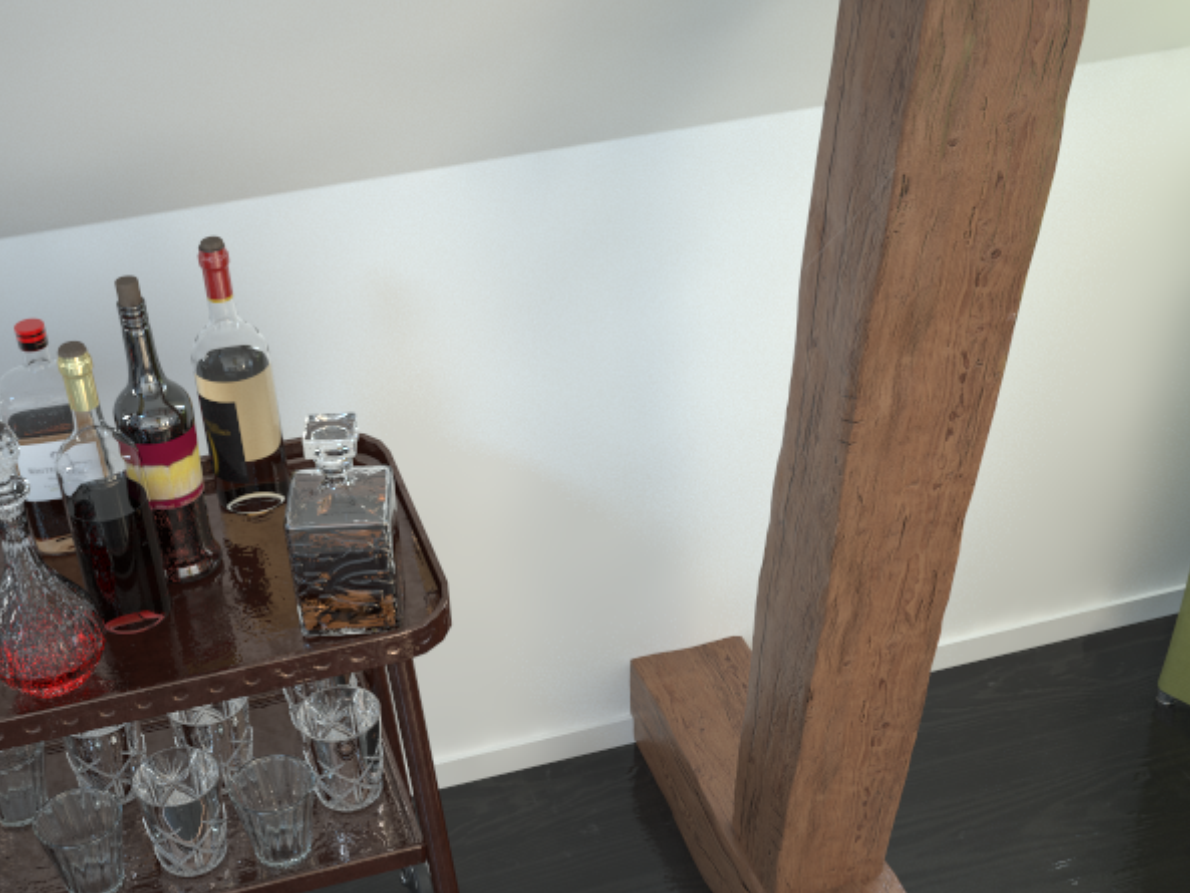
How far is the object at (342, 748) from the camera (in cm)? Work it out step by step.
Edges: (337, 684), (337, 812)
Actual size ≈ 14.3 cm
Size in the image = 812 − 684 = 128 px
Focal length ≈ 1780 px
Distance from the camera = focal length × actual size / size in the image = 1780 × 14.3 / 128 = 198.9 cm
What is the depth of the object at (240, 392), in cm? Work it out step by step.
Edges: (211, 236), (255, 513)
Actual size ≈ 29.6 cm
Size in the image = √((255 − 211)² + (513 − 236)²) = 280 px
Distance from the camera = focal length × actual size / size in the image = 1780 × 29.6 / 280 = 188.2 cm
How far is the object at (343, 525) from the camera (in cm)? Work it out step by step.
Edges: (333, 414), (348, 635)
Actual size ≈ 21.6 cm
Size in the image = √((348 − 333)² + (635 − 414)²) = 222 px
Distance from the camera = focal length × actual size / size in the image = 1780 × 21.6 / 222 = 173.2 cm
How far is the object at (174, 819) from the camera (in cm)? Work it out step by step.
Edges: (180, 745), (180, 877)
Actual size ≈ 14.3 cm
Size in the image = 877 − 745 = 132 px
Distance from the camera = focal length × actual size / size in the image = 1780 × 14.3 / 132 = 192.8 cm
